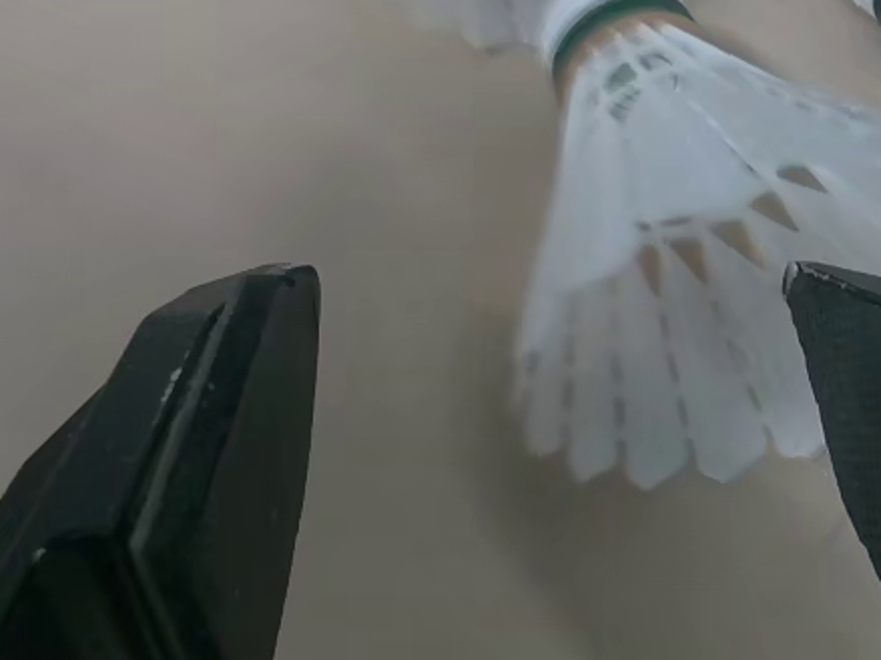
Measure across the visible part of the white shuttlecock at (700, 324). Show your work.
True size ≈ 6.5 cm
Edges: (624, 468), (824, 95)
Apparent size = √((824 − 624)² + (468 − 95)²) = 423 px
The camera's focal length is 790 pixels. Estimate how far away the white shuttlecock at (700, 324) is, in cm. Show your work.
Distance = focal length × true size ÷ apparent size = 790 × 6.5 ÷ 423 = 12.1 cm
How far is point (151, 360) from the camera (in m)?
0.068
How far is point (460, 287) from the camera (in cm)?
11.9
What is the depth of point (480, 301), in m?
0.118
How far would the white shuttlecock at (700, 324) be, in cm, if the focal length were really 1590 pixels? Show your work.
Distance = focal length × true size ÷ apparent size = 1590 × 6.5 ÷ 423 = 24.4 cm
